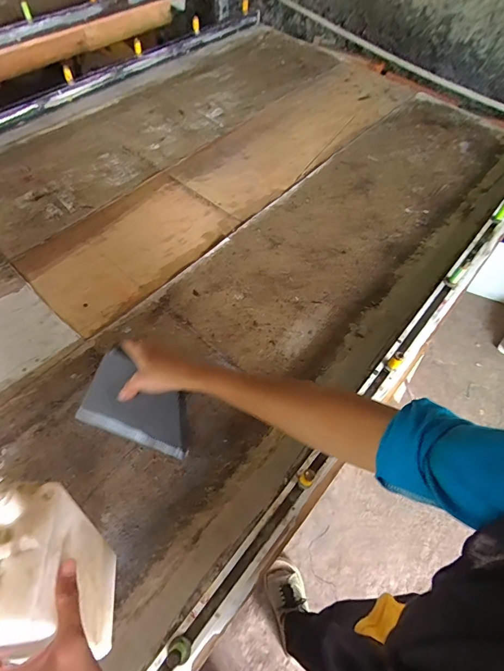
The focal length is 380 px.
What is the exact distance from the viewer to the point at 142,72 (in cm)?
97.1

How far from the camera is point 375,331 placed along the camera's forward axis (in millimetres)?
604

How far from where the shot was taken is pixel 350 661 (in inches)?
14.65

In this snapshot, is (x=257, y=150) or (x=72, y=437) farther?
(x=257, y=150)

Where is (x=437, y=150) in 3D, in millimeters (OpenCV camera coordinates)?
(445, -444, 901)

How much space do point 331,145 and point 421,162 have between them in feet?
0.679

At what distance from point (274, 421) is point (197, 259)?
38.6cm

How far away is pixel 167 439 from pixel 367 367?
312 mm

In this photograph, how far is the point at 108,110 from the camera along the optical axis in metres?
0.886

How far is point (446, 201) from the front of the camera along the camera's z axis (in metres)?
0.810

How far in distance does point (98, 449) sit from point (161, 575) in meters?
0.169

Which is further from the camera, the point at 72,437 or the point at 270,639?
the point at 270,639

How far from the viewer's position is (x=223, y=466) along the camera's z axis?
1.613 ft

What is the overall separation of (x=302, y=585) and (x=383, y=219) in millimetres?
1005

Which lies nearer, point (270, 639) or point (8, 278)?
point (8, 278)

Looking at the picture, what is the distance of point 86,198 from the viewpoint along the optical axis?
0.732 meters

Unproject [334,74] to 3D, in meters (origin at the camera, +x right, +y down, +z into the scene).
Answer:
(0.227, -0.719, 1.032)

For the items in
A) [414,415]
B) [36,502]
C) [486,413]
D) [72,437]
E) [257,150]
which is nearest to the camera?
[36,502]

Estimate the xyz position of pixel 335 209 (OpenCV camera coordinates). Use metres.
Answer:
(0.169, -0.258, 0.764)

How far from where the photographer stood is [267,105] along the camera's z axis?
92.5cm

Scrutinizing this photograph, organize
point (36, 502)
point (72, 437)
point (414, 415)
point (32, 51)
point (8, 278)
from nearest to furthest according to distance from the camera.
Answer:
point (36, 502) → point (414, 415) → point (72, 437) → point (8, 278) → point (32, 51)

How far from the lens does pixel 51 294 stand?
61.2 cm

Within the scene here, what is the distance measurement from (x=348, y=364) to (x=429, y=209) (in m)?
0.429
